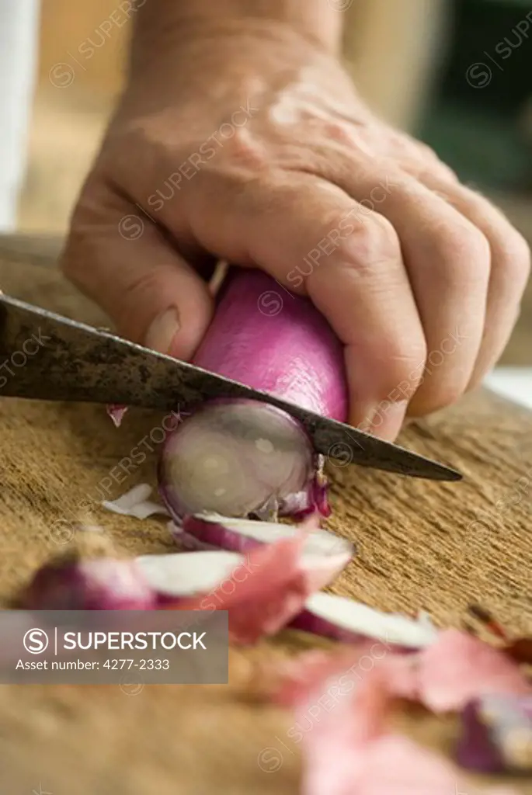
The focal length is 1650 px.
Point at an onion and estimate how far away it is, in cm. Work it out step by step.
Pixel: (257, 431)
Edges: (228, 515), (288, 295)
Size in the image = √((288 − 228)² + (515 − 295)²) = 228 px
Physical size ≈ 5.8 cm
Distance from the camera = focal length × physical size ÷ size in the image = 1650 × 5.8 ÷ 228 = 42.0 cm
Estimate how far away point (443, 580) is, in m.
0.411
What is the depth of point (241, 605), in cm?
36.9
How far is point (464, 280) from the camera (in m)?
0.462
